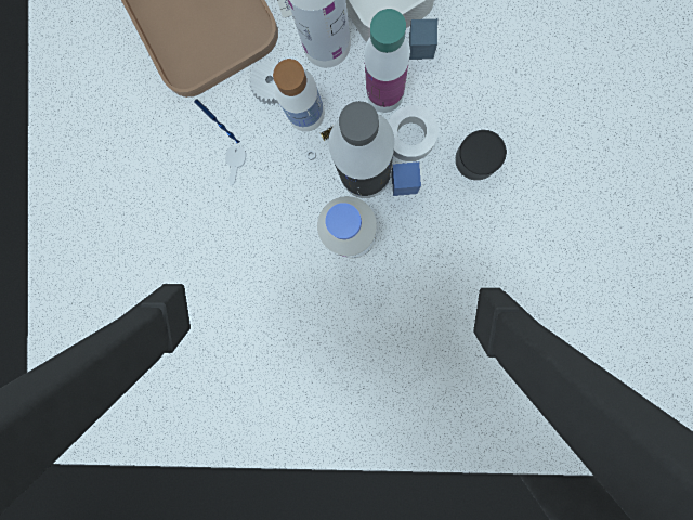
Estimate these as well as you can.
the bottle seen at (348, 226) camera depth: 318mm
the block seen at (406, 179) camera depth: 395mm
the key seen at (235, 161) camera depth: 449mm
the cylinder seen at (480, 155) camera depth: 404mm
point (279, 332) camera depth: 442mm
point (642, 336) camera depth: 410mm
